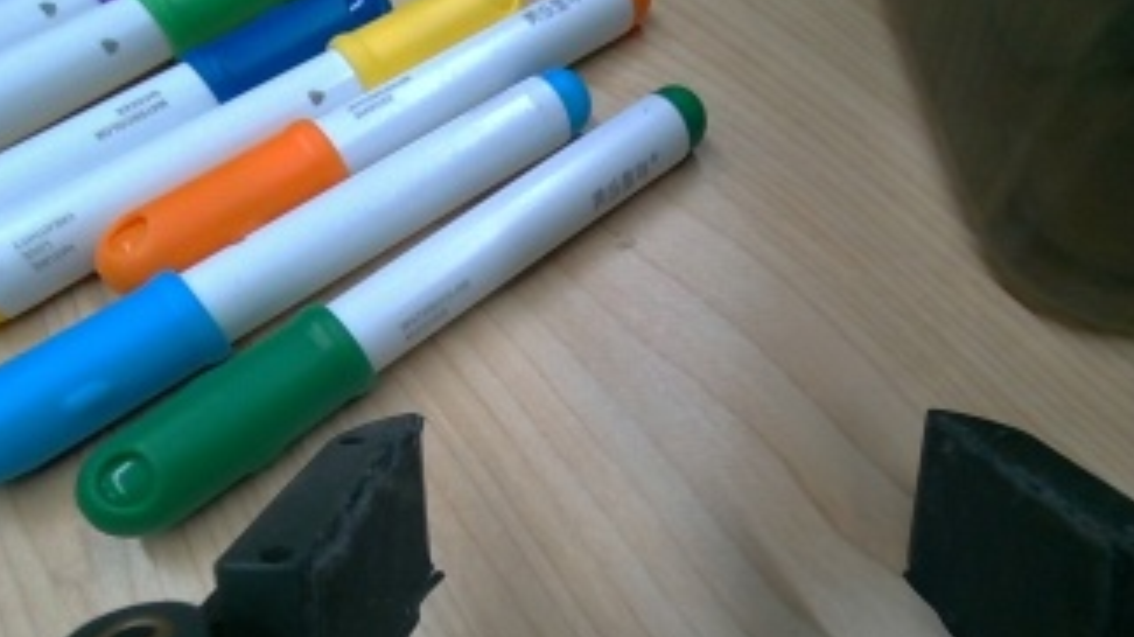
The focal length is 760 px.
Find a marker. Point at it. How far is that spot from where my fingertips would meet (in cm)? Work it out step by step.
Where the fingertips would meet: at (664, 451), depth ≈ 11.2 cm
Marker: at (236, 414), depth ≈ 12.2 cm
Ahead = object depth - fingertip depth = 12.2 - 11.2 = 1.0 cm
Right of the fingertips ≈ -6.8 cm
Down from the fingertips ≈ -0.5 cm
Total distance = sqrt(ahead^2 + right^2 + down^2) = sqrt(1.0^2 + (-6.8)^2 + (-0.5)^2) = 6.9 cm
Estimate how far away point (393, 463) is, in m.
0.084
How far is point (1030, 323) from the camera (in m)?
0.149
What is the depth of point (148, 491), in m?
0.116
